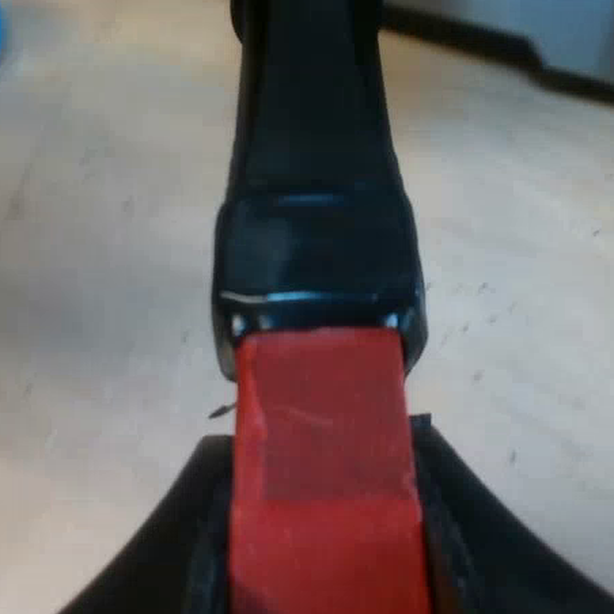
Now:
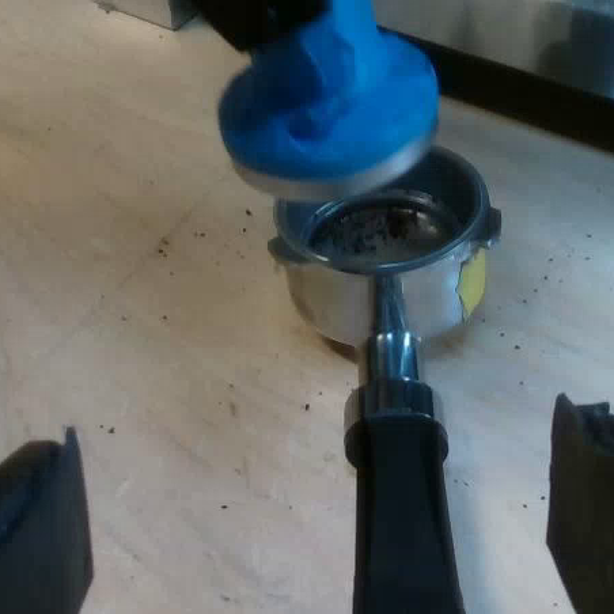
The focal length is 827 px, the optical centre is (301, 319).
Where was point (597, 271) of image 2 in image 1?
[410, 178]
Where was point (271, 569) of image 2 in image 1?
hidden
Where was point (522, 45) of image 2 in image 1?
out of view
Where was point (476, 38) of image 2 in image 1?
out of view
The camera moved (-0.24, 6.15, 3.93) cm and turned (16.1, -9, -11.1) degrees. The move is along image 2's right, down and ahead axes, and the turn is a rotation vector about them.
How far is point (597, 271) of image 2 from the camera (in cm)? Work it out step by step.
Match in image 1: (410, 178)
Lens distortion: small
With the camera's turn undone = (410, 178) rotated by (-16.1, 9, 11.1) degrees = (549, 448)
Disparity in y = 448 − 271 = 177 px
Pixels from centre = 448 − 319 = 129 px
Depth = (focal length × move down − pixels from centre × move ahead) / disparity = (827 × 6.15 − 129 × 3.93) / 177 = (5086.05 − 506.97) / 177 = 4579.08 / 177 = 25.9 cm
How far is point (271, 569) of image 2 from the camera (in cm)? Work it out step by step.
Match in image 1: hidden, so can't triangulate
Depth ≈ 20.3 cm
